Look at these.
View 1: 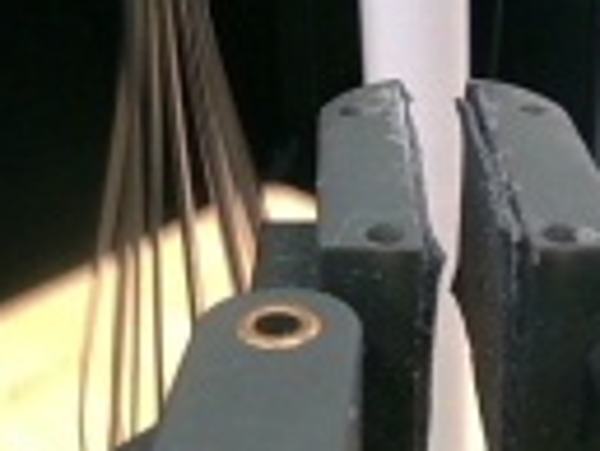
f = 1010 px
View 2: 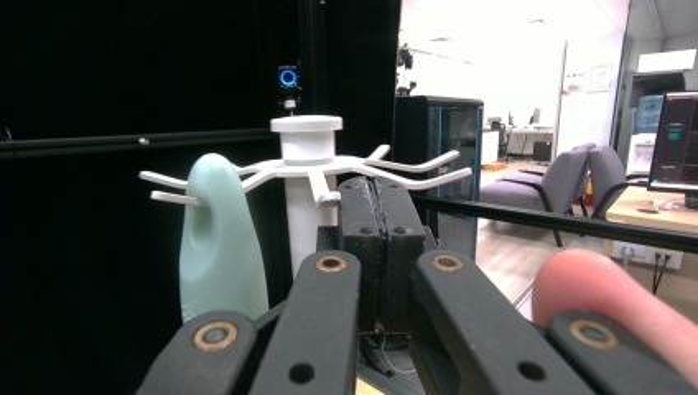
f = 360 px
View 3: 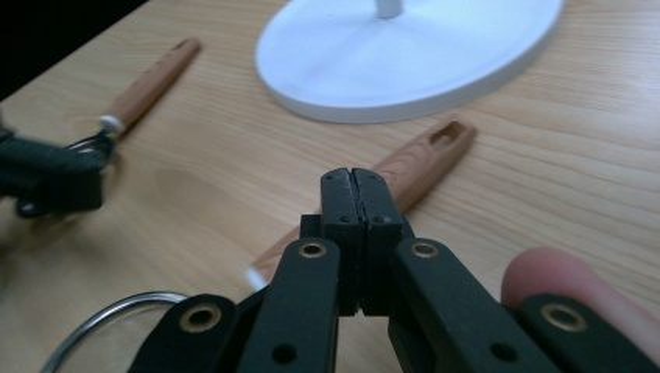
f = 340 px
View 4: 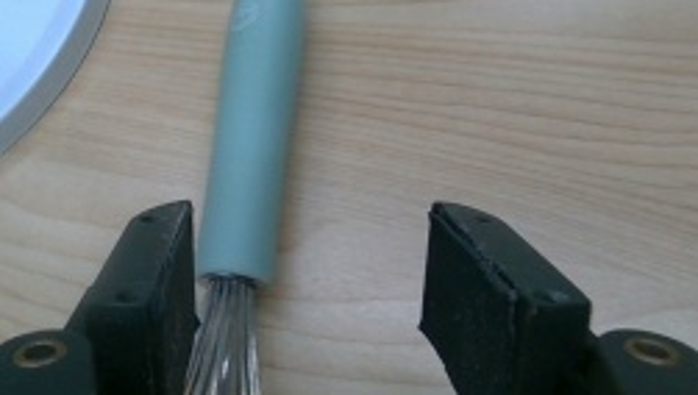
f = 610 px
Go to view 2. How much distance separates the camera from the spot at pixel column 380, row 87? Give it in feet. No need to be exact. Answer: 4ft, roughly.
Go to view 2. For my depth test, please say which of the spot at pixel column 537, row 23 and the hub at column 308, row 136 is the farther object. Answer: That's the spot at pixel column 537, row 23.
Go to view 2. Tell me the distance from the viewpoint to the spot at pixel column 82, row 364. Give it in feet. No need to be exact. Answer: It's roughly 3ft from the lens.
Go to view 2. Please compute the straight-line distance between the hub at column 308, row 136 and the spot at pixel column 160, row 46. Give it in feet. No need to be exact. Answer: Close to 4ft.
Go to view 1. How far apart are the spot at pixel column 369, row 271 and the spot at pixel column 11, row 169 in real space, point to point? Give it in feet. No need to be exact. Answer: Approximately 4ft.
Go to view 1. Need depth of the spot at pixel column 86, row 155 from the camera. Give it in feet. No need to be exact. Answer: Maybe 5ft.
